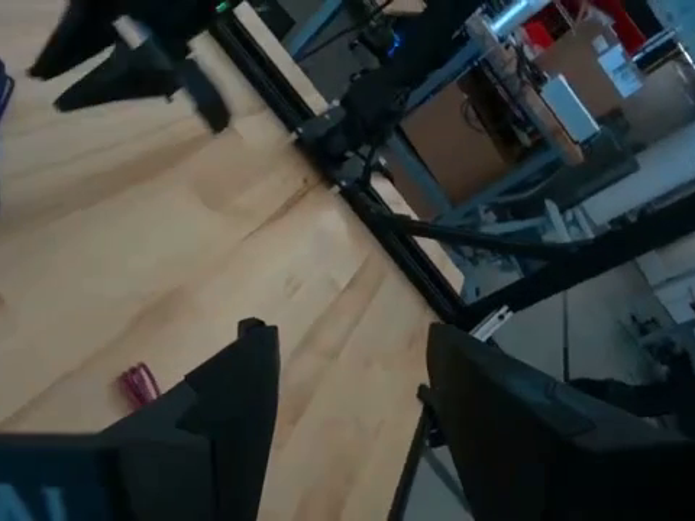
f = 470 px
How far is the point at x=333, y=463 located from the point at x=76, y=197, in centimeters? approximately 37.9 centimeters
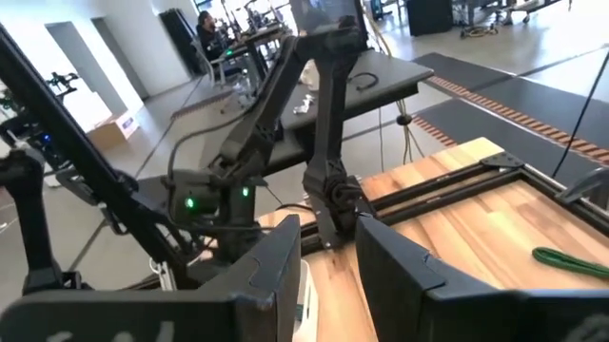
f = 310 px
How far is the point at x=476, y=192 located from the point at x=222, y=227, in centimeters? approximately 50.7 centimeters
